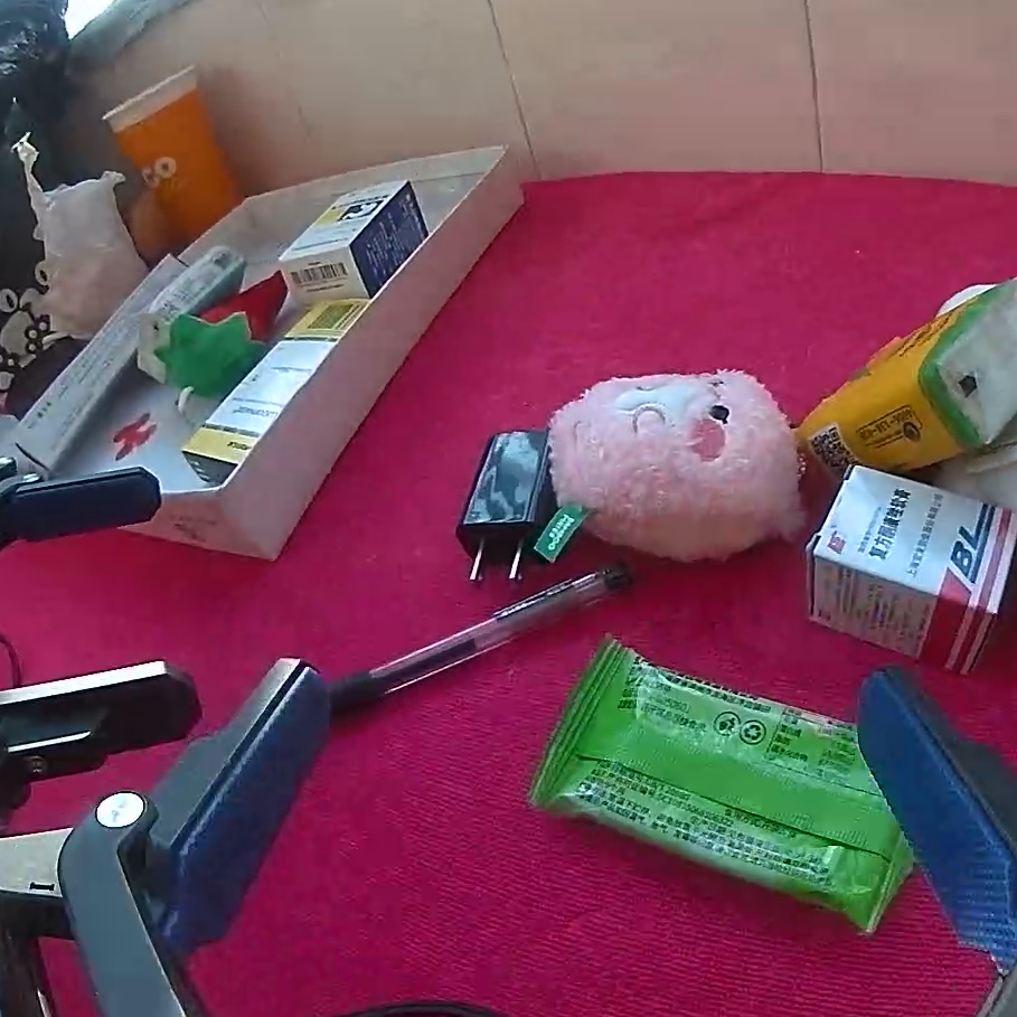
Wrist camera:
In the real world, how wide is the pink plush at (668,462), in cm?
Probably around 7.0 centimetres.

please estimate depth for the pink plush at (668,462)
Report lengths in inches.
Estimated at 7.1 inches.

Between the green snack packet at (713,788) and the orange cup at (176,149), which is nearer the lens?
The nearer one is the green snack packet.

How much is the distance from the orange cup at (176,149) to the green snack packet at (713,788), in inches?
Just about 22.7 inches.

